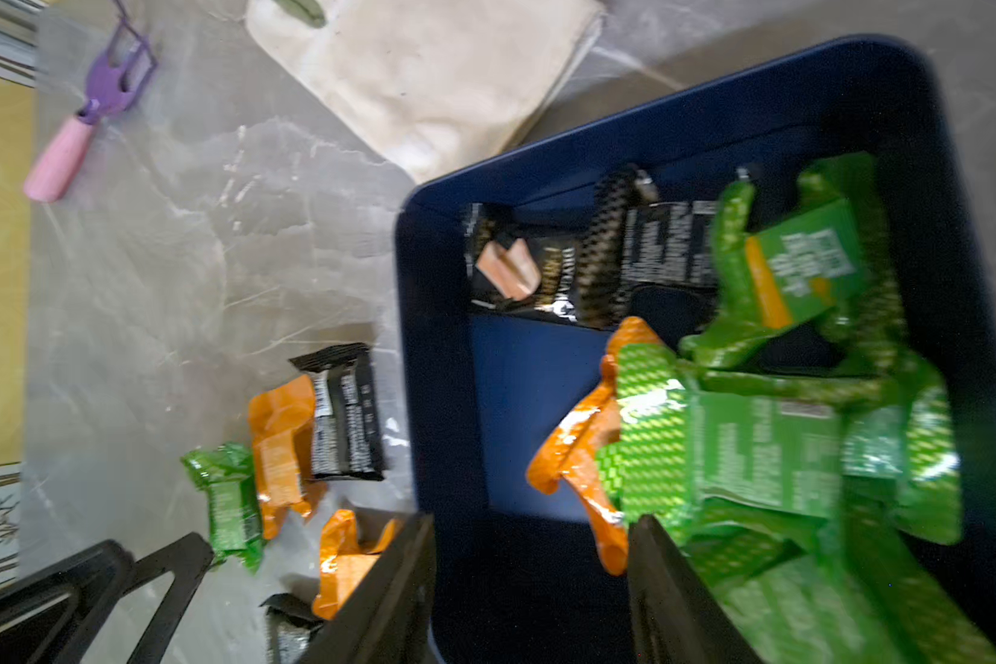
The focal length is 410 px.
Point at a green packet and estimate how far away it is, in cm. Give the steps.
Pixel: (220, 469)
Edge pixels: (214, 450), (254, 570)
Span in pixels = √((254 − 214)² + (570 − 450)²) = 126 px
Actual span ≈ 8.2 cm
Distance = focal length × actual span / span in pixels = 410 × 8.2 / 126 = 26.7 cm
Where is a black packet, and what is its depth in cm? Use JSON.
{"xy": [345, 441], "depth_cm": 24.1}
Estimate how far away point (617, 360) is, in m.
0.163
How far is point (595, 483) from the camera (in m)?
0.171
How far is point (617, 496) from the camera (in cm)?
16.2
